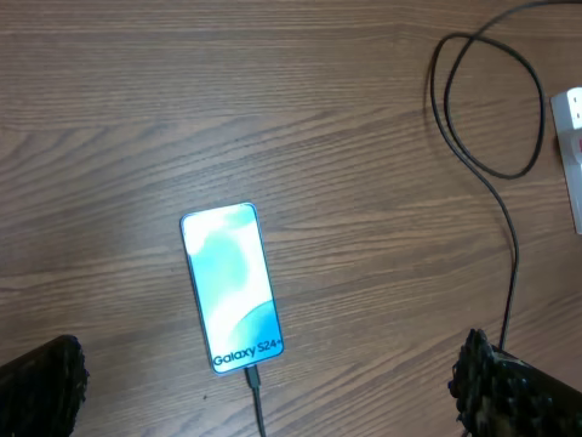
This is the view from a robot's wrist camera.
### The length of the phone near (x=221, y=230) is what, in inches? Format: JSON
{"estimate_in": 6.2}

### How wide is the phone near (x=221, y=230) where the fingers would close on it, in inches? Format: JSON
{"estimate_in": 2.9}

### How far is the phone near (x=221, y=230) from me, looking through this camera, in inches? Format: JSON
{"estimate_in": 15.3}

